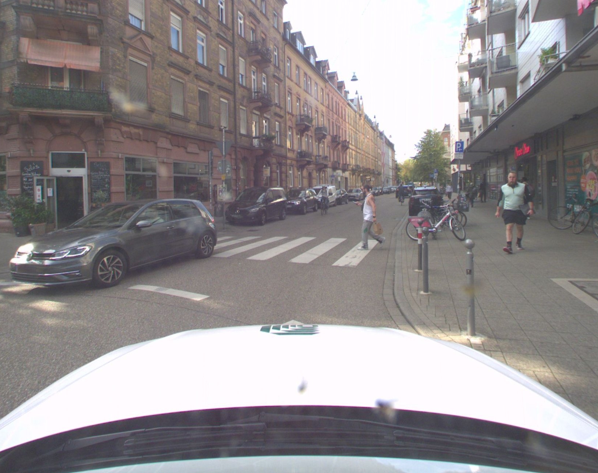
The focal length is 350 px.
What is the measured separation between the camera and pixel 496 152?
73.8ft

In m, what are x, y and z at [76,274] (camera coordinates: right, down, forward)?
(-3.51, 0.57, 5.53)

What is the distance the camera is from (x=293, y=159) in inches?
1328

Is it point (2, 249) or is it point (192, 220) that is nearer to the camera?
point (192, 220)

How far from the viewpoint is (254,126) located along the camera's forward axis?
85.7ft

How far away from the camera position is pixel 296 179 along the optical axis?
35.0m

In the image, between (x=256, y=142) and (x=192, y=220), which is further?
(x=256, y=142)

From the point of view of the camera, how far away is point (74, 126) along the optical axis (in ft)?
43.1

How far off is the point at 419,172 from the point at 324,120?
4248 cm

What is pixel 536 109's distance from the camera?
9.97 meters

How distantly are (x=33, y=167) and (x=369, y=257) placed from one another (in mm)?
12850

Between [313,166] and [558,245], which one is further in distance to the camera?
[313,166]

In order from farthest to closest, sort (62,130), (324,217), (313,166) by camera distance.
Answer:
(313,166)
(324,217)
(62,130)

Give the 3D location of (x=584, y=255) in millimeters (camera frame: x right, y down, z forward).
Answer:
(5607, 333, 7339)

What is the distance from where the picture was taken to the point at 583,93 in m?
8.11

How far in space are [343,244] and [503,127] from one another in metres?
8.19

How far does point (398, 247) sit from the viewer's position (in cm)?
961

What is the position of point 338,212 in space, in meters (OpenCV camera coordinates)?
(2.57, -1.62, 23.57)

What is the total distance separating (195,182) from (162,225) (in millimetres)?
15476

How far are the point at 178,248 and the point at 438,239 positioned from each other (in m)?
7.18

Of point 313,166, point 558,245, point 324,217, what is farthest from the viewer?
point 313,166

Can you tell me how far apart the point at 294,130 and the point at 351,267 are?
28900 mm

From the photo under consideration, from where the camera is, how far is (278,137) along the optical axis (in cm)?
3104
